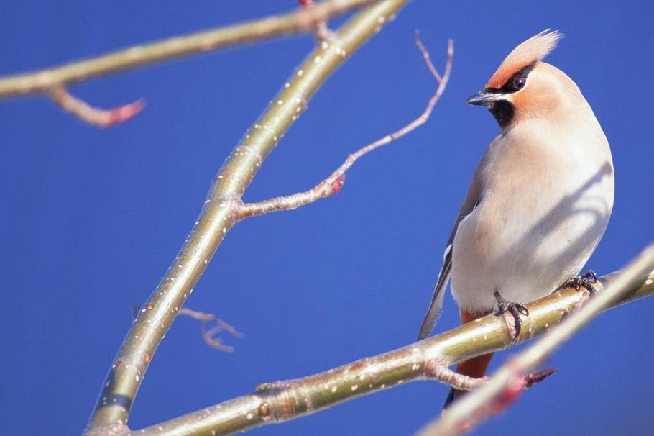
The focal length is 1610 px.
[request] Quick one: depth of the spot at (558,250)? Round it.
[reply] 71 cm
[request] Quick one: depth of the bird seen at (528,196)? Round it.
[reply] 71 cm
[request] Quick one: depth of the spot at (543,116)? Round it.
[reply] 77 cm
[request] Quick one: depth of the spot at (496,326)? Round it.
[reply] 59 cm
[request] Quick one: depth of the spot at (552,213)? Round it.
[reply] 71 cm
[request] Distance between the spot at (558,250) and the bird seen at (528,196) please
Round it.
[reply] 3 cm
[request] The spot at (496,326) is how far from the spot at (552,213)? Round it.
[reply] 12 cm
